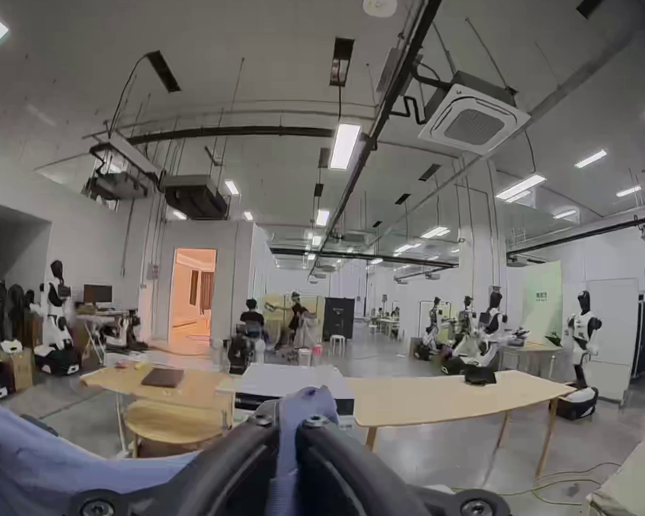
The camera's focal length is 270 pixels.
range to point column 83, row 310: 3.37 m
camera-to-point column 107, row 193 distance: 4.48 m
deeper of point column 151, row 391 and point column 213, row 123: point column 213, row 123
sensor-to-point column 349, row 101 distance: 4.90 m
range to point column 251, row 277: 6.15 m
